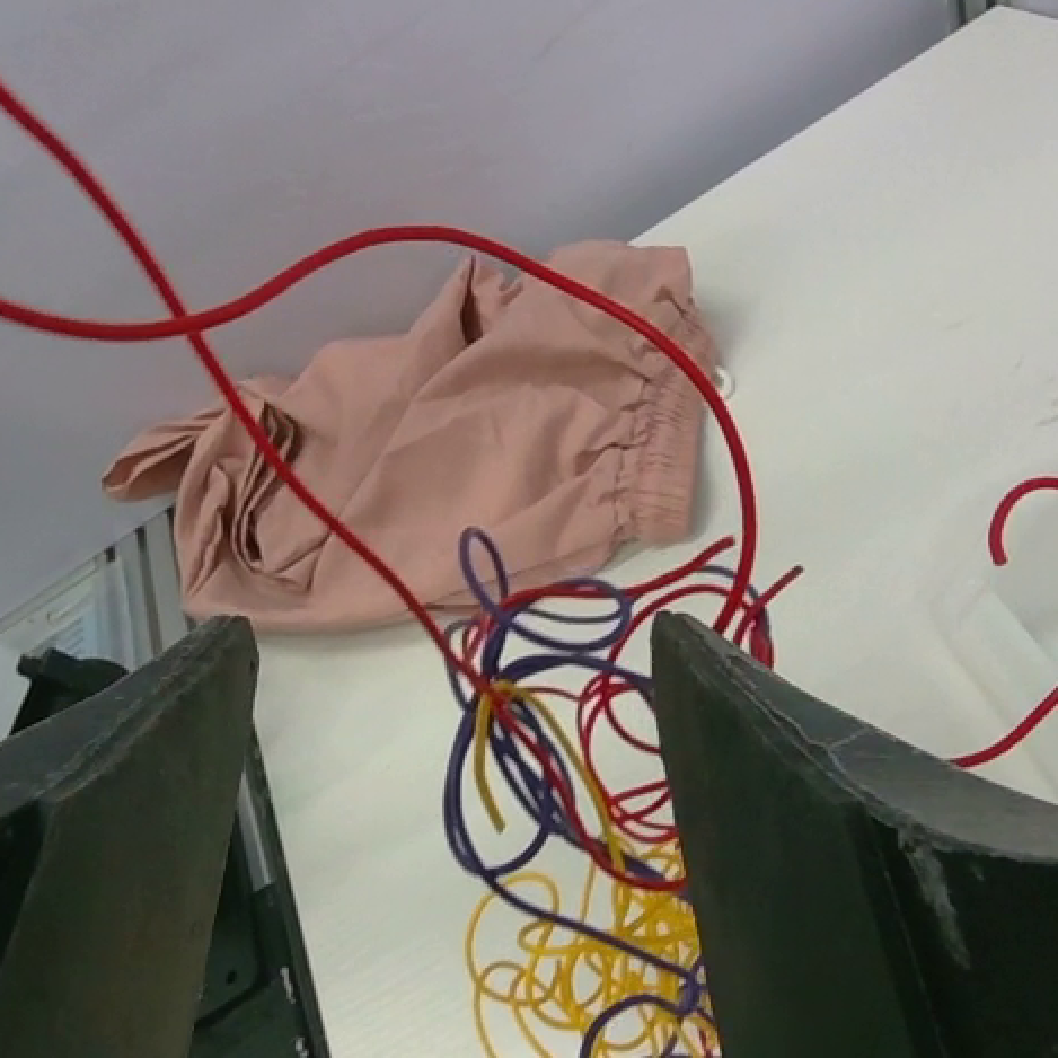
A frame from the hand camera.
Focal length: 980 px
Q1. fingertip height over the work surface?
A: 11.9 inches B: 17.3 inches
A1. A

